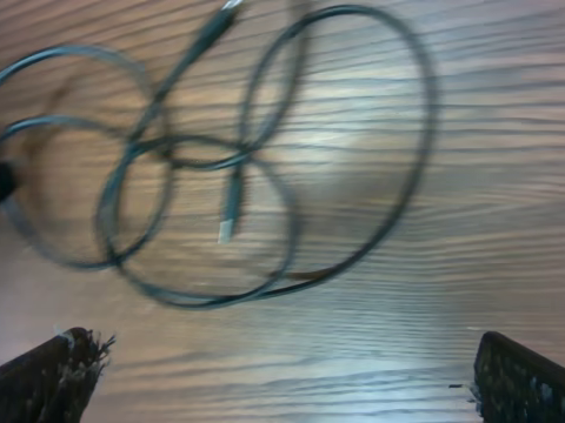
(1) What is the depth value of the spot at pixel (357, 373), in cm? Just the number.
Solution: 22.7
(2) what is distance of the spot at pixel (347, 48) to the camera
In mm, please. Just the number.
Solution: 195
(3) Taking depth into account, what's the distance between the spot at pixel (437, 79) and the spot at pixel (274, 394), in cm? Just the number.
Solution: 20.8
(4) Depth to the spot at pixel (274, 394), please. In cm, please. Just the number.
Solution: 24.3
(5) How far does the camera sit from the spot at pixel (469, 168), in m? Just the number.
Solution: 0.191
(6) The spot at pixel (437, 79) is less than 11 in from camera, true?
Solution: Yes.
